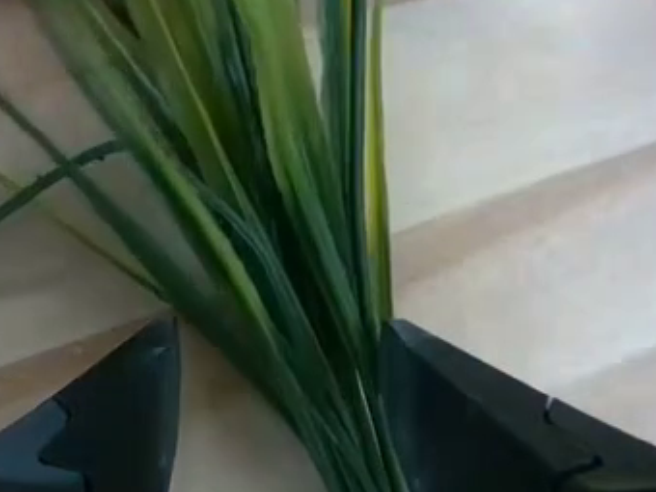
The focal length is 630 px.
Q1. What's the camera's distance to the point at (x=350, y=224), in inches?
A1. 4.7in from the camera.

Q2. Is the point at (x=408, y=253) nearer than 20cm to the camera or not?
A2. yep

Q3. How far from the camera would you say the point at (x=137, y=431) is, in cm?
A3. The camera is 7.1cm from the point at (x=137, y=431).

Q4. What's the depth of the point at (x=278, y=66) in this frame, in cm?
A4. Maybe 10.9cm.

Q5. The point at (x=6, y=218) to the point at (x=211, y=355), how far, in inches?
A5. It's about 1.8in.

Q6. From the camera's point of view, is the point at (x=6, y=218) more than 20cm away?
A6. nope

